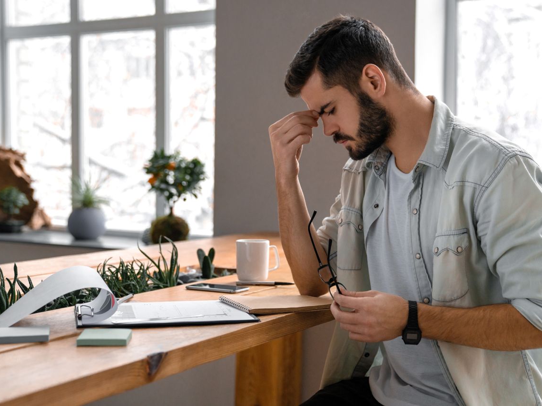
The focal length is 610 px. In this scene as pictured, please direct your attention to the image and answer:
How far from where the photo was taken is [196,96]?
390cm

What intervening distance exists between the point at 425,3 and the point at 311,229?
5.16ft

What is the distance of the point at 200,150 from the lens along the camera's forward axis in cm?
390

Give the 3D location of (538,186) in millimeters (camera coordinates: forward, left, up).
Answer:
(1212, -528, 33)

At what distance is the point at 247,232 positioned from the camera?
3204 mm

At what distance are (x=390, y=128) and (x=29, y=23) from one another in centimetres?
384

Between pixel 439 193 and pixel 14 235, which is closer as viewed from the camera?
pixel 439 193

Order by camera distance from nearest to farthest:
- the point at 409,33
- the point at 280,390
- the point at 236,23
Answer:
the point at 280,390
the point at 409,33
the point at 236,23

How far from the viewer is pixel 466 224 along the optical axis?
1282 millimetres

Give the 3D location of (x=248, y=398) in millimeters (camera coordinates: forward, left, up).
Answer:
(2150, 79, -689)

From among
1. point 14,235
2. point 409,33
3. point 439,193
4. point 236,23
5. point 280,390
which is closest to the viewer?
point 439,193

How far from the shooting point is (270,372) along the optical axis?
215 centimetres

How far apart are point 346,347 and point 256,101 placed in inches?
70.9

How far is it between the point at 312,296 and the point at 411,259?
0.86ft

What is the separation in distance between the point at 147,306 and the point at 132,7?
3.23 meters

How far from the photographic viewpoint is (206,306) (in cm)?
131

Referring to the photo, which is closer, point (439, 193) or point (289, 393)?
point (439, 193)

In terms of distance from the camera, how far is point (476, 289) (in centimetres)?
131

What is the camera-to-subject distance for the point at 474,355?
1254 millimetres

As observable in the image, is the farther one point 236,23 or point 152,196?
point 152,196

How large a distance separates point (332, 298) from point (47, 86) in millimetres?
3609

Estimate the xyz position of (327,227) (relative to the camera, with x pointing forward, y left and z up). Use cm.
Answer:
(167, -15, -7)

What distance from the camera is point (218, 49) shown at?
3.22 metres
